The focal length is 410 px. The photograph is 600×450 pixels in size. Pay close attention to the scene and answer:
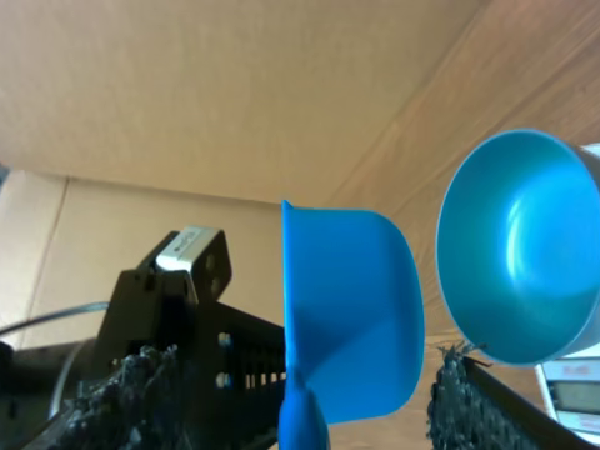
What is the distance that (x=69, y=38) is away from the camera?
1.794 feet

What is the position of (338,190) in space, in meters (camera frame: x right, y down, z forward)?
(0.090, -0.080, 0.948)

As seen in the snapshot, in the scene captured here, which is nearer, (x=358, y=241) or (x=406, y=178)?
(x=358, y=241)

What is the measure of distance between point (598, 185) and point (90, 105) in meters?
0.707

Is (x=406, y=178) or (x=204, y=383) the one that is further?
(x=406, y=178)

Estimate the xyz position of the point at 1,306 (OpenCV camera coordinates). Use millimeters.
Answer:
(-557, 153, 767)

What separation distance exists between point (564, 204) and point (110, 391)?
338 mm

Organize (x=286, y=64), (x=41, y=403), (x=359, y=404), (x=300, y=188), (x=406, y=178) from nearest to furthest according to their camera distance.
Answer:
(x=359, y=404) < (x=41, y=403) < (x=286, y=64) < (x=406, y=178) < (x=300, y=188)

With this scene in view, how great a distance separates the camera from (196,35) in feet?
1.780

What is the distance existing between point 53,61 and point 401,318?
65.2cm

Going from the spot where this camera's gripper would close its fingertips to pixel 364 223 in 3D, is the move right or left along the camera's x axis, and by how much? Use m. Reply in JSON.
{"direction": "right", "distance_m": 0.022}

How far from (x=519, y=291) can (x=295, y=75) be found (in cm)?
43.5

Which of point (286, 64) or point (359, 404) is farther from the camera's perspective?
point (286, 64)

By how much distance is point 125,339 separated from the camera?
0.506 ft

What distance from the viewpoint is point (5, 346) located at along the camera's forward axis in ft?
0.592

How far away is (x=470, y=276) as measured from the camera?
1.186 ft

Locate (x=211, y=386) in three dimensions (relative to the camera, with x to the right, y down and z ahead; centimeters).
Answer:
(-3.5, 6.5, 16.4)

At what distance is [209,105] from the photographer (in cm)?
67.6

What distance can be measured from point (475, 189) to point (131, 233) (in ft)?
2.493

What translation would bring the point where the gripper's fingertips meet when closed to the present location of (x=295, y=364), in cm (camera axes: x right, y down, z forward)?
(-0.3, 0.5, 1.9)

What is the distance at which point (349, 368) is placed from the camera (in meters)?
0.126

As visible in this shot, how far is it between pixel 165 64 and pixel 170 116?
12.3cm

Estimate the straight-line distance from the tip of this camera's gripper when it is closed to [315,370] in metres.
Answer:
0.027

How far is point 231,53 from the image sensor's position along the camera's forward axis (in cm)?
57.0

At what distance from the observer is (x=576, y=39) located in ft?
1.162

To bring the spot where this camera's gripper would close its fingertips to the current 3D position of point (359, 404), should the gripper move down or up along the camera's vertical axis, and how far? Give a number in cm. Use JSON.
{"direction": "down", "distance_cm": 2.5}

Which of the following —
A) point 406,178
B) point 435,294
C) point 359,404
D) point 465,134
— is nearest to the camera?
point 359,404
